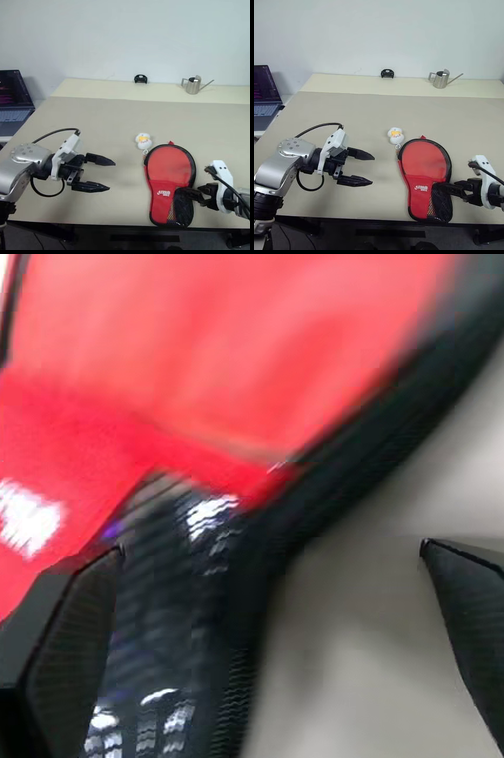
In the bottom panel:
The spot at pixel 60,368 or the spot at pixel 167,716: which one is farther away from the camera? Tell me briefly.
The spot at pixel 60,368, I'd say.

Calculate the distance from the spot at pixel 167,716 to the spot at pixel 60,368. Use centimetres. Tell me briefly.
Close to 10.3 centimetres.

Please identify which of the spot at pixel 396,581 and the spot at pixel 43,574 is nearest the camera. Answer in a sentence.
The spot at pixel 43,574 is closer to the camera.

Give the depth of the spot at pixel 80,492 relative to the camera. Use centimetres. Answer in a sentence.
I'd say 12.3 centimetres.

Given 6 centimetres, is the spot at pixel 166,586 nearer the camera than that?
Nope

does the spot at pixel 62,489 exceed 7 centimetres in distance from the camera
Yep

